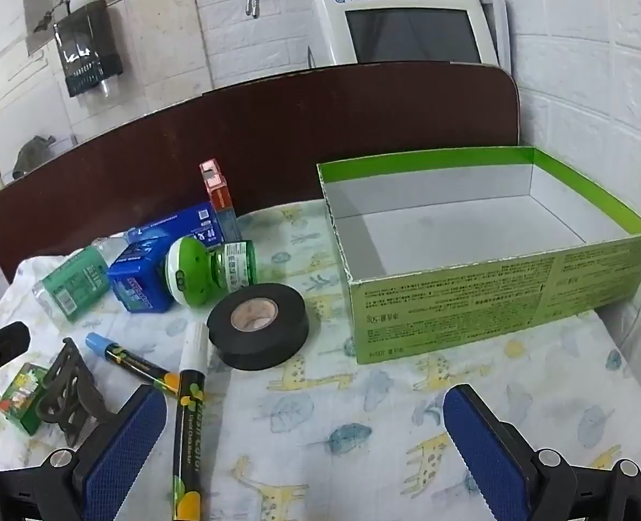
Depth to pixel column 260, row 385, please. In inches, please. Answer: Somewhere near 7.5 inches.
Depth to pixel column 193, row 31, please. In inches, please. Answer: Somewhere near 25.1 inches.
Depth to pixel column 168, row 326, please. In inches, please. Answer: Somewhere near 9.9 inches.
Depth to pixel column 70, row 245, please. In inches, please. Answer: Somewhere near 14.5 inches.
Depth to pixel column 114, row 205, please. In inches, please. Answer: Somewhere near 13.6 inches.
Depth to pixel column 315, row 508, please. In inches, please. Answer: Somewhere near 4.8 inches.
